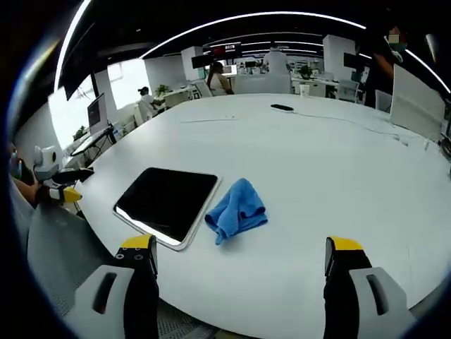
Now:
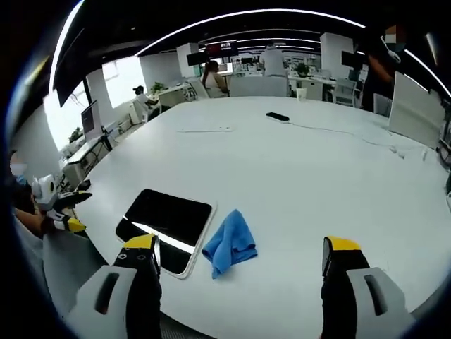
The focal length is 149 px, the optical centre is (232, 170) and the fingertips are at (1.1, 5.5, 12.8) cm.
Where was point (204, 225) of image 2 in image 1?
[207, 195]
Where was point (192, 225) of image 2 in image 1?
[194, 196]
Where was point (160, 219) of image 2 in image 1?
[161, 194]
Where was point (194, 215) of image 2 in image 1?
[197, 186]
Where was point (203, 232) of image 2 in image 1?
[206, 202]
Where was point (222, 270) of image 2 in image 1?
[228, 232]
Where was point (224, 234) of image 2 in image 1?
[230, 198]
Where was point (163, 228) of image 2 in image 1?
[163, 202]
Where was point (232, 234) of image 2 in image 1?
[239, 199]
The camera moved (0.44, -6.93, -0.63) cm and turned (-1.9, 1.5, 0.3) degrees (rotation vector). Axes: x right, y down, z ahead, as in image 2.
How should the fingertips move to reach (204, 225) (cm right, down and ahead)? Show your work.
In image 1: (207, 195)
Lens distortion: too large to triangulate
Depth ≈ 26.1 cm
Right of the camera ≈ -5.4 cm
Down from the camera ≈ 10.2 cm
Offset = (right, down, depth) - fingertips = (-5.4, 10.2, 26.1) - (1.1, 5.5, 12.8) = (-6.5, 4.7, 13.3) cm
If I closed now, would that point be between the fingertips? no
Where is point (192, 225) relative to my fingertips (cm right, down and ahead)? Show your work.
In image 1: (194, 196)
Lens distortion: too large to triangulate
Depth ≈ 26.4 cm
Right of the camera ≈ -7.8 cm
Down from the camera ≈ 10.5 cm
Offset = (right, down, depth) - fingertips = (-7.8, 10.5, 26.4) - (1.1, 5.5, 12.8) = (-8.9, 5.0, 13.6) cm
If I closed now, would that point be between the fingertips? no
